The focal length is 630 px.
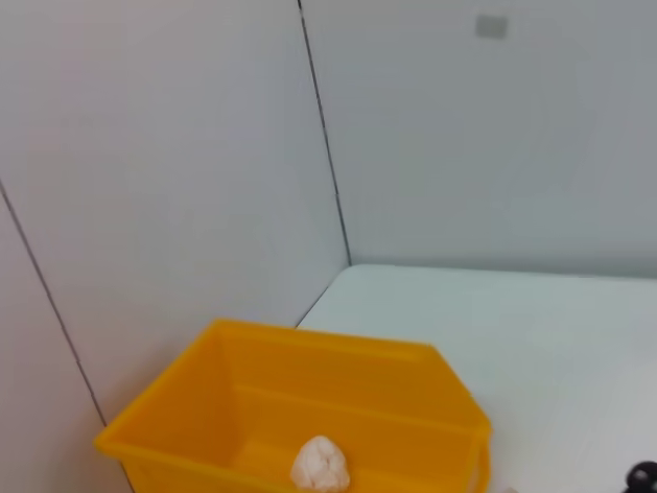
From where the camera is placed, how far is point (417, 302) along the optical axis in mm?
698

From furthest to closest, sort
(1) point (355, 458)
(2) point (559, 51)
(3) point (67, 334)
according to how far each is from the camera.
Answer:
(2) point (559, 51) > (1) point (355, 458) > (3) point (67, 334)

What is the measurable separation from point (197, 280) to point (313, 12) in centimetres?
32.3

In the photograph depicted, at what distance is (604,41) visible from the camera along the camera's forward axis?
59.2 cm

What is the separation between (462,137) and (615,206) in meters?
0.170

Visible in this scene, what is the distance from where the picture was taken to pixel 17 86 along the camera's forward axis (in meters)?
0.395

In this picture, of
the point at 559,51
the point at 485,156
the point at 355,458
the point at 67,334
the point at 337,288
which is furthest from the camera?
the point at 337,288

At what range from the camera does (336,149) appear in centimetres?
74.8

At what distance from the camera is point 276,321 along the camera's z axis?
66.8cm

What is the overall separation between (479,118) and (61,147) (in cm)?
42.0

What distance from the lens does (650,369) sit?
21.22 inches

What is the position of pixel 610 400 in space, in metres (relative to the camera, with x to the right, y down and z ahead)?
(0.225, 0.123, 0.516)

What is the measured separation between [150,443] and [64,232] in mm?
155

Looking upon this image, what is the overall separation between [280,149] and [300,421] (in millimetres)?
290

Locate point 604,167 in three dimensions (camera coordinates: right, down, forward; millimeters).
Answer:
(275, -79, 644)

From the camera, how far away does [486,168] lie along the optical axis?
2.262 ft

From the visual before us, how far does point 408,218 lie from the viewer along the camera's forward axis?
755 mm

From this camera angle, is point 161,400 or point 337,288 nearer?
point 161,400

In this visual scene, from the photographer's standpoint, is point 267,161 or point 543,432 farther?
point 267,161

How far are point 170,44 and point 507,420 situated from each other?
1.332 feet

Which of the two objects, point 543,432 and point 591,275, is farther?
point 591,275

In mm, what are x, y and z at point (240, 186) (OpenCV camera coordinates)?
(-83, -57, 602)

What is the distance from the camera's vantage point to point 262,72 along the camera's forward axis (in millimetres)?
628
